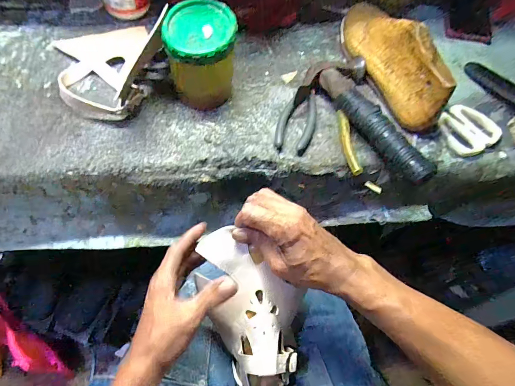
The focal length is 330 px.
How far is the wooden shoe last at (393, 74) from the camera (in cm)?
48.2
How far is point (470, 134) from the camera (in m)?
0.470
